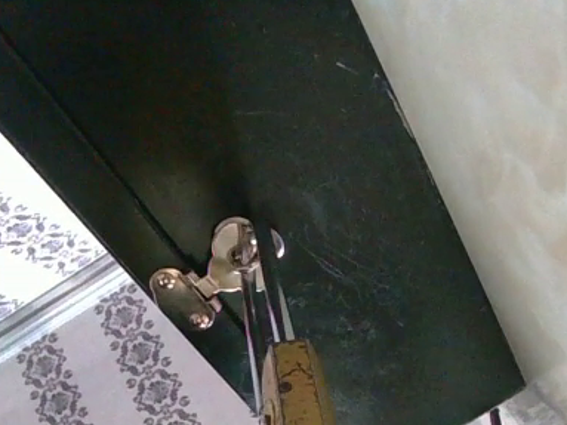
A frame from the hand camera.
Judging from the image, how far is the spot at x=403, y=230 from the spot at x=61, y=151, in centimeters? roughly 9 cm
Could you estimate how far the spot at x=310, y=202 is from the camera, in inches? That's 6 in.
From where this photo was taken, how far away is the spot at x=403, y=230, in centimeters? I'd say 17 cm.
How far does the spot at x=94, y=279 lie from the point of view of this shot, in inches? 32 in or so.
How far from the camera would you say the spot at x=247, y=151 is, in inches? The spot at x=247, y=151 sits about 6 in away.
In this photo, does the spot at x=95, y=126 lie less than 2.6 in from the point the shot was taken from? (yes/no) No
